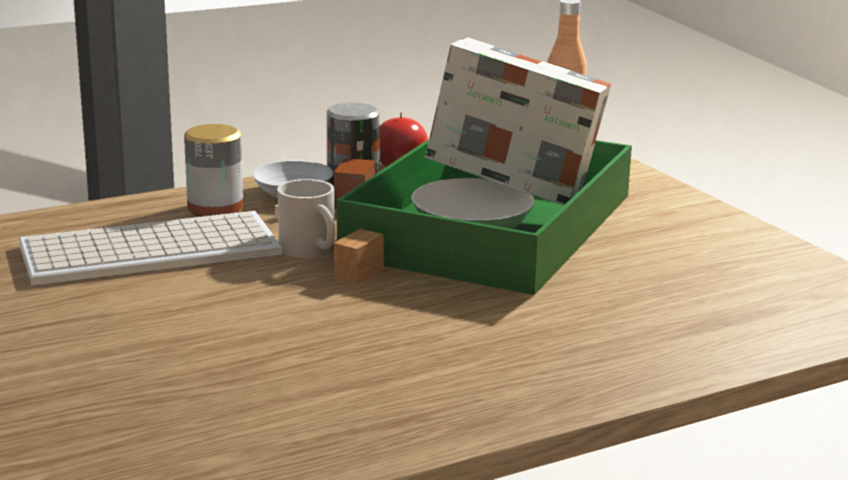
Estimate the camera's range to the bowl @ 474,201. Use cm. 186 cm
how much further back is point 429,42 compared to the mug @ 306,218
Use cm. 423 cm
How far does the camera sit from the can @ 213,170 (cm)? 182 cm
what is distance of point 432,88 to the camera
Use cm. 526 cm
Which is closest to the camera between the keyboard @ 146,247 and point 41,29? The keyboard @ 146,247
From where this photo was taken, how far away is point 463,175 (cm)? 201 cm
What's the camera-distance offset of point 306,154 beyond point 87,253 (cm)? 282 cm
